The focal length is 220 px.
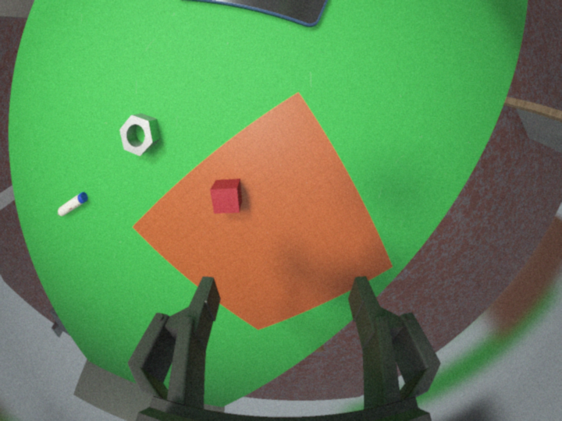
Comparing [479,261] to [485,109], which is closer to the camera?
[485,109]

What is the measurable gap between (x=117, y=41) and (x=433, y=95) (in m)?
0.367

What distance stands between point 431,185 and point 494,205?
2026 millimetres

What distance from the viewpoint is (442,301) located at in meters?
1.910

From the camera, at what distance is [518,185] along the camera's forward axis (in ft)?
4.030

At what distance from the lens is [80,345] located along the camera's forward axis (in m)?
0.519

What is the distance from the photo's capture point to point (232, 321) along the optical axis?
360mm

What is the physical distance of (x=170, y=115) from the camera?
19.4 cm

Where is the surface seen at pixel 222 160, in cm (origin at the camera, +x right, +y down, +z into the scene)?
(-6.1, -5.3, 22.1)

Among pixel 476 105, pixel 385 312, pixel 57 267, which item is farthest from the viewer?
pixel 57 267

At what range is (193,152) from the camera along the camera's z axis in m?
0.215

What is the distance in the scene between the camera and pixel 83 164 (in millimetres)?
206

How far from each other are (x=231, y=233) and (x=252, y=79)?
0.177 m

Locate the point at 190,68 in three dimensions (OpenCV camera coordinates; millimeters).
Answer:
(-90, -141, 173)

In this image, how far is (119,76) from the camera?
16.4 centimetres

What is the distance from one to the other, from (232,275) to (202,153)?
6.89 inches

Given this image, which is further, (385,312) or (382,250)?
(382,250)
